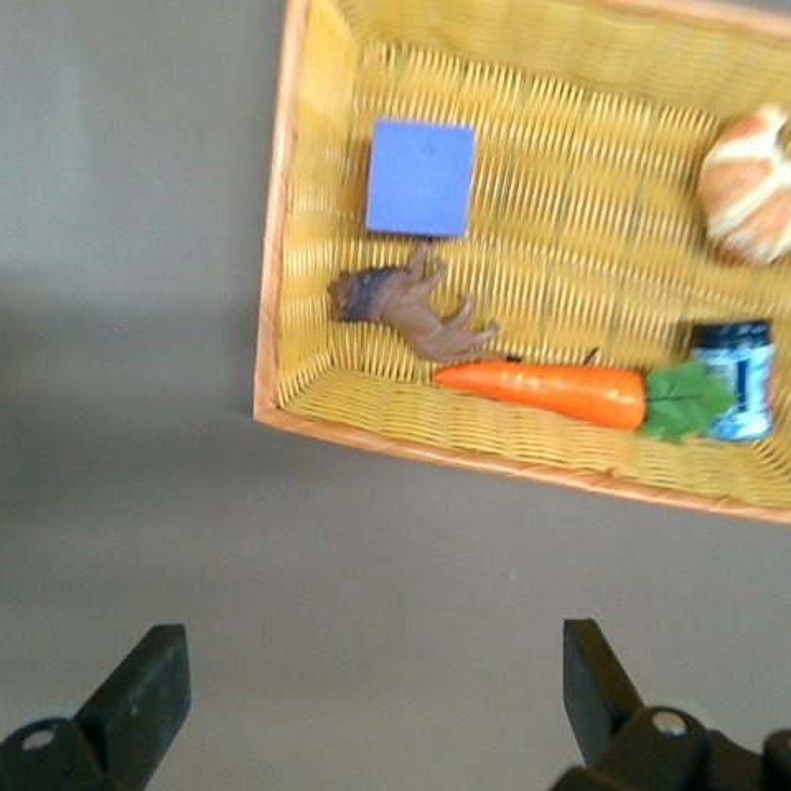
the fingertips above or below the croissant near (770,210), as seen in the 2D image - below
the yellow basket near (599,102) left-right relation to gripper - right
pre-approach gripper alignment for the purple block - right by 0.014 meters / up by 0.173 meters
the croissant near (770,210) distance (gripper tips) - 0.360 meters
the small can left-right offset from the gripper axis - right by 0.216 meters
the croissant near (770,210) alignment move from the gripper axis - right by 0.226 meters / up by 0.148 meters
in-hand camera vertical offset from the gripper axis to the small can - up by 0.062 meters
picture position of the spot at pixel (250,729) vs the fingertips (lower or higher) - lower
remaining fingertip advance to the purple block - 0.229 meters
